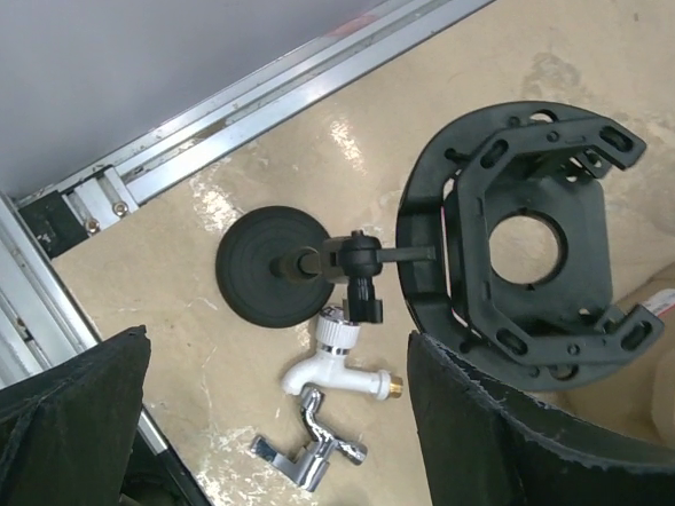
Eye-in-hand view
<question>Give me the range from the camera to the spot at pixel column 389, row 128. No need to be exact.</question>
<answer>48 centimeters.</answer>
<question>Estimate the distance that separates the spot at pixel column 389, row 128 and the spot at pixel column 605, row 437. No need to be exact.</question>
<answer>43 centimeters.</answer>
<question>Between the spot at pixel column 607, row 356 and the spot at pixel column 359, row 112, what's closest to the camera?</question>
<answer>The spot at pixel column 607, row 356.</answer>
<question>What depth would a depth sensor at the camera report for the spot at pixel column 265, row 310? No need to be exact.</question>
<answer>43 centimeters.</answer>
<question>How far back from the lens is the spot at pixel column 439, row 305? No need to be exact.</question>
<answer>19 centimeters.</answer>
